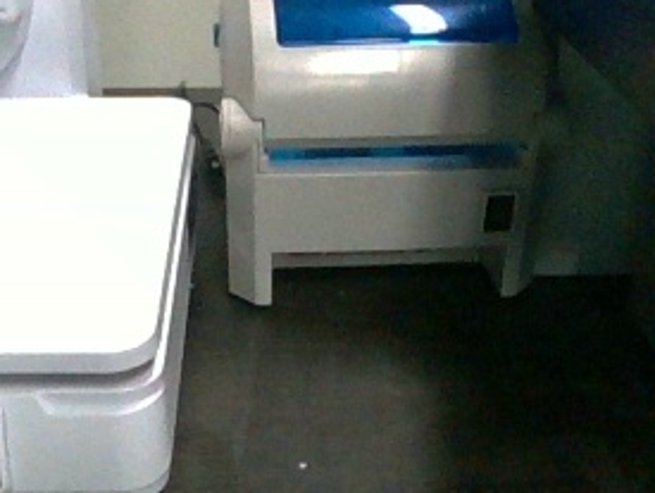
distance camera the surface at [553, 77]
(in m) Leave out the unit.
0.502

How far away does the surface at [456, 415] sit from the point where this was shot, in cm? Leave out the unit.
46.0

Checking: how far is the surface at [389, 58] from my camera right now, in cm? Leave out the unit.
48.9

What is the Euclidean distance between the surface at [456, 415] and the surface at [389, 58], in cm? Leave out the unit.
17.9

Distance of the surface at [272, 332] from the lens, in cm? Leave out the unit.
52.0

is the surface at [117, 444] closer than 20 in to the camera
Yes.

